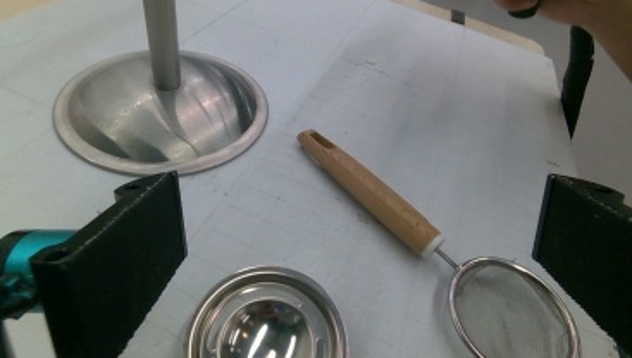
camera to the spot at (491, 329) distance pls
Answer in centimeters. 20.7 cm from the camera.
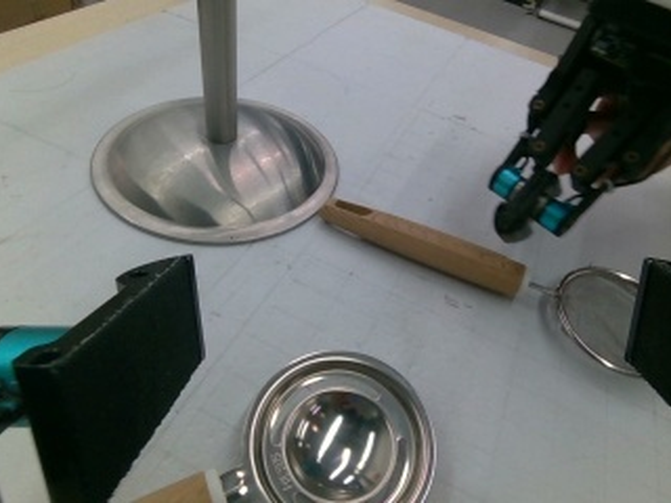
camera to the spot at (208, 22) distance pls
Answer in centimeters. 23.1 cm from the camera.
